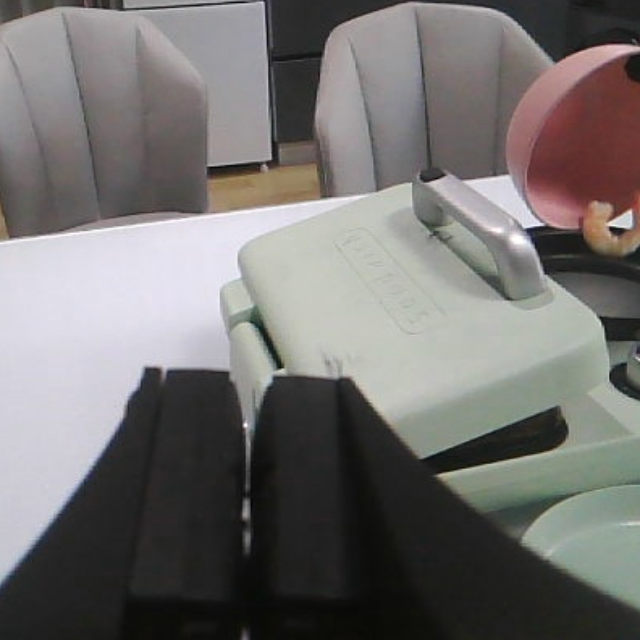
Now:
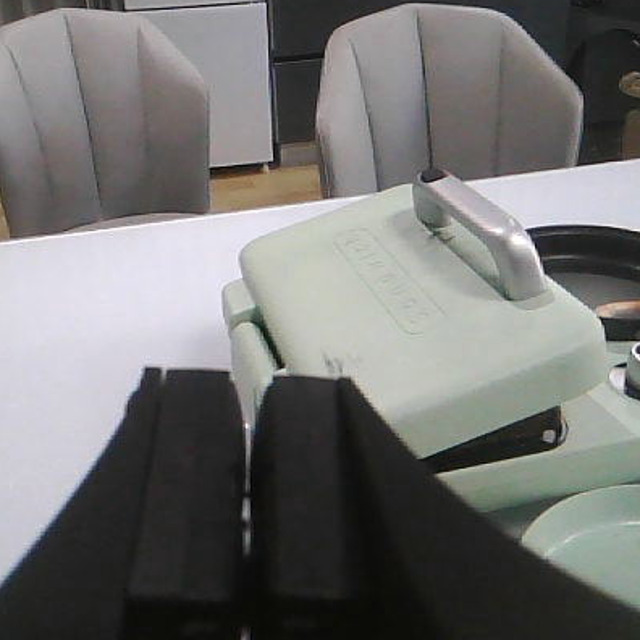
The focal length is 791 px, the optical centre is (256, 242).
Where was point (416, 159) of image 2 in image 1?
[415, 158]
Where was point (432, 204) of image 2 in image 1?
[431, 203]
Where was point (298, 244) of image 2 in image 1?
[297, 244]
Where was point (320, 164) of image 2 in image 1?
[319, 163]
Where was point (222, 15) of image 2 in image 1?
[220, 14]
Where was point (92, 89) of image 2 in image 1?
[91, 88]
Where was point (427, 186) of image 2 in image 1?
[426, 186]
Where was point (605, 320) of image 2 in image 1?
[605, 320]
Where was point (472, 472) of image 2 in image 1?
[473, 473]
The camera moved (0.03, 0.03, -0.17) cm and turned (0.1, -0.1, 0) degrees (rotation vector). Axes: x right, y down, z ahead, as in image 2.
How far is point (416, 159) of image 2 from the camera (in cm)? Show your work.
In image 1: (415, 158)
Lens distortion: small
Corrected for the turn = (415, 158) rotated by (-0.1, 0.1, 0) degrees = (416, 159)
Parallax in x = 416 - 416 = 0 px, too small to triangulate
Estimated depth: about 148.5 cm
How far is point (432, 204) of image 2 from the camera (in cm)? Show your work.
In image 1: (431, 203)
Lens distortion: small
Corrected for the turn = (431, 203) rotated by (-0.1, 0.1, 0) degrees = (432, 204)
Parallax in x = 432 - 432 = 0 px, too small to triangulate
Estimated depth: about 53.6 cm
